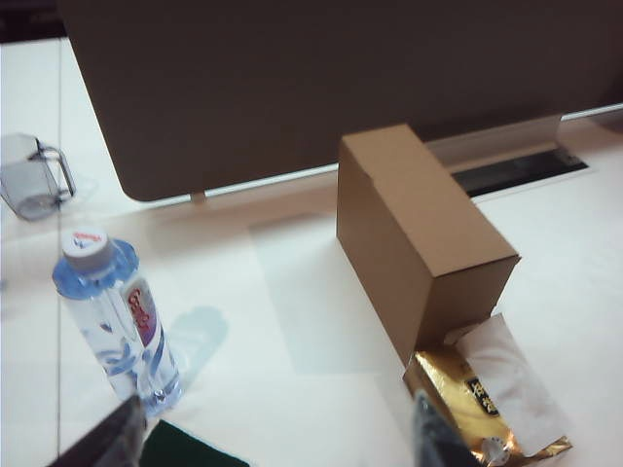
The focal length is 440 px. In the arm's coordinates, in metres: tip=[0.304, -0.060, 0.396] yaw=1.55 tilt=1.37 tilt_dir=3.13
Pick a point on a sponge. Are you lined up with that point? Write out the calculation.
Sponge: pixel (190, 449)
Spot straight below the gripper: below the picture
Offset right in the picture ≈ -0.122 m
Offset up in the picture ≈ 0.136 m
Picture right, in the arm's axes = (cos(yaw), sin(yaw)) = (cos(1.55), sin(1.55)) = (0.021, 1.000)
Picture up, in the arm's axes = (-sin(yaw), cos(yaw)) = (-1.000, 0.021)
Move = offset right * picture right + offset up * picture up = -0.122 * (0.021, 1.000) + 0.136 * (-1.000, 0.021) = (-0.139, -0.119) m
Goal = tip + move = (0.304, -0.060) + (-0.139, -0.119) = (0.165, -0.179) m
Length of the move = sqrt((-0.139)^2 + (-0.119)^2) = 0.183 m
Lined up (within 0.02 m)? 0.183 >= 0.02, so no
